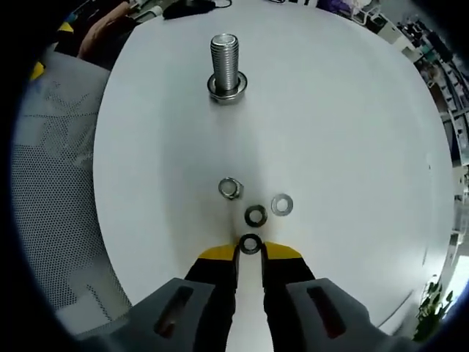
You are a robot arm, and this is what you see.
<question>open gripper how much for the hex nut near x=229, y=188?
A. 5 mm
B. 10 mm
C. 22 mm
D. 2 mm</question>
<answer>C. 22 mm</answer>
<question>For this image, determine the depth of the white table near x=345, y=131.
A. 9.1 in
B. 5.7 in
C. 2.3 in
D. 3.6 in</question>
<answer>B. 5.7 in</answer>
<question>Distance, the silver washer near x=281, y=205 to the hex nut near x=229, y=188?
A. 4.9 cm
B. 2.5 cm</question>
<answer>A. 4.9 cm</answer>
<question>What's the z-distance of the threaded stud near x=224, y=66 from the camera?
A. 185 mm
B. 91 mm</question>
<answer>B. 91 mm</answer>
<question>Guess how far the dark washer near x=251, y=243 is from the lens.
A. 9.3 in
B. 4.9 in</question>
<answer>B. 4.9 in</answer>
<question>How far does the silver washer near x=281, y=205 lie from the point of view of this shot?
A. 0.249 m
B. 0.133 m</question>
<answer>B. 0.133 m</answer>
